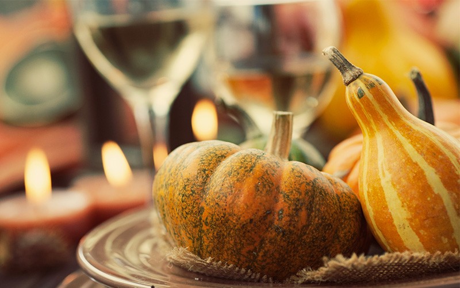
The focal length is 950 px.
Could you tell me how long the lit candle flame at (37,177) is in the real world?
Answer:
4.5 cm
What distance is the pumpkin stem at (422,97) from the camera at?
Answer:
50.1 cm
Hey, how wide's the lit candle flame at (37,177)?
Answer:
2.1 cm
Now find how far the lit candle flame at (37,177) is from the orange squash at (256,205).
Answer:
35.0 cm
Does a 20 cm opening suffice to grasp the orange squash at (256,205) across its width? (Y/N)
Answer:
Y
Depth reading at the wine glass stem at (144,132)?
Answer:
75.6 cm
